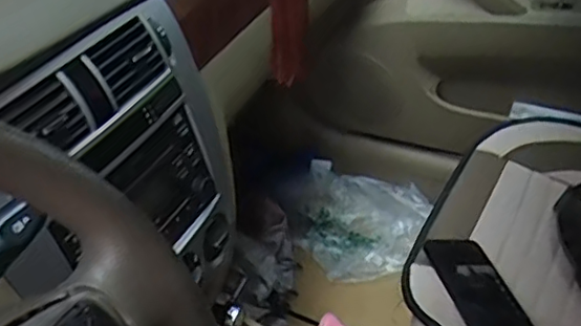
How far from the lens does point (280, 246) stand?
118.1 centimetres

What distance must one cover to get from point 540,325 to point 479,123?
1.530 feet

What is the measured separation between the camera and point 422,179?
130.6 centimetres

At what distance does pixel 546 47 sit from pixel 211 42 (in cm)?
54.7

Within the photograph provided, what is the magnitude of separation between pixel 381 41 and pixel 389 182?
281 mm

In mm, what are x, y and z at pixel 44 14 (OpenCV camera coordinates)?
(-245, -148, 664)

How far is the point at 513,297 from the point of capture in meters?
0.766

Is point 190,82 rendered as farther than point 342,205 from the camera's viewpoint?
No

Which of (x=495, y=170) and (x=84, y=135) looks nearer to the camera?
(x=84, y=135)

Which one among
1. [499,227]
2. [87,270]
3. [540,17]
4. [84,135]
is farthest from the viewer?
[540,17]

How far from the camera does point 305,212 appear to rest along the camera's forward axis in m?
1.338

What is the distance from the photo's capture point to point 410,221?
1.266 meters

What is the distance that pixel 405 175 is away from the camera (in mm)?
1319

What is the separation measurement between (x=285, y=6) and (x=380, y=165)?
0.972 meters

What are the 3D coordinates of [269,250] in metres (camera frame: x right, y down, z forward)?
(-0.038, 0.154, 1.167)

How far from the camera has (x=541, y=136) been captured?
3.194ft

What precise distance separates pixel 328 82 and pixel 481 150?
38.8 cm

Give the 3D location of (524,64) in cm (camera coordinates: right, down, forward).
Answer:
(37.2, -15.6, 104.0)

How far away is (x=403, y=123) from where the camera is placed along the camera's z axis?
124.9 cm

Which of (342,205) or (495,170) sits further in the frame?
(342,205)

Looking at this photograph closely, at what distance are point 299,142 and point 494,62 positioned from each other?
0.443m

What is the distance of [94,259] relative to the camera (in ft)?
1.022

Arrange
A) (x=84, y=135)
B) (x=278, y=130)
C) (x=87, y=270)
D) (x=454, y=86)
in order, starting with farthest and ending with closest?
(x=278, y=130) → (x=454, y=86) → (x=84, y=135) → (x=87, y=270)
